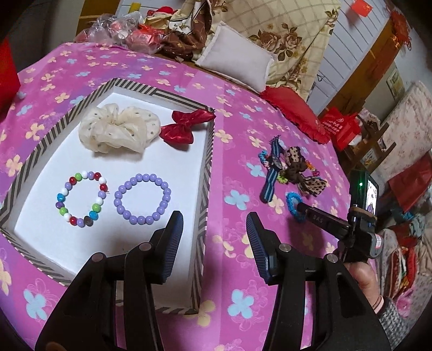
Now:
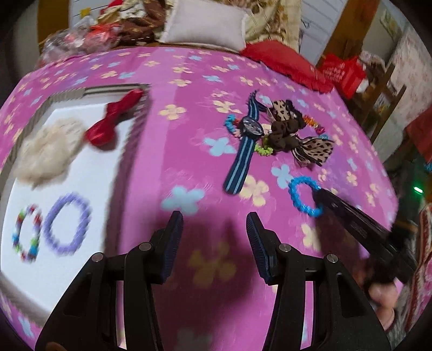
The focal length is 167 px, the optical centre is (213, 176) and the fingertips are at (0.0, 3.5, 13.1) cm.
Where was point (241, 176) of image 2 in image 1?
[271, 193]
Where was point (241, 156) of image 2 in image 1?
[269, 180]
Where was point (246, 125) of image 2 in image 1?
[273, 160]
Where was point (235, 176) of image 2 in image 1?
[268, 192]
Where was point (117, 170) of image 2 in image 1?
[204, 169]
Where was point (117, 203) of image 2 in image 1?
[205, 192]
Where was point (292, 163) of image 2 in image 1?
[297, 192]
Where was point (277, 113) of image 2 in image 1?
[291, 155]
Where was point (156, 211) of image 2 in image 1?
[222, 203]
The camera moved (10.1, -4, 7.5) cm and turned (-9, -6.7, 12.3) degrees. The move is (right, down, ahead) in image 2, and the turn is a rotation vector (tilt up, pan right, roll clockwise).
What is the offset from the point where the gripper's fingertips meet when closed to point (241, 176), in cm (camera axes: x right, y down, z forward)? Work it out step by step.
Same point in image 1: (271, 193)
Lens distortion: too large to triangulate
Depth by eye ≈ 19.1 cm
Right of the camera = (x - centre x) * depth / focal length = (241 - 213) * 19.1 / 167 = 3.2 cm
Down from the camera = (y - centre y) * depth / focal length = (176 - 176) * 19.1 / 167 = 0.0 cm
Offset = (right, down, depth) - fingertips = (3.2, 0.0, 19.1) - (0.0, 3.5, 13.1) = (3.2, -3.5, 6.0) cm
Is that point where the fingertips would close? no
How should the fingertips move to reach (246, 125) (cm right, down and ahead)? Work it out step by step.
Same point in image 1: (273, 160)
Lens distortion: too large to triangulate
Depth by eye ≈ 23.0 cm
Right of the camera ≈ 4.7 cm
Down from the camera ≈ -7.4 cm
Offset = (right, down, depth) - fingertips = (4.7, -7.4, 23.0) - (0.0, 3.5, 13.1) = (4.7, -10.9, 9.9) cm
Is that point where the fingertips would close? no
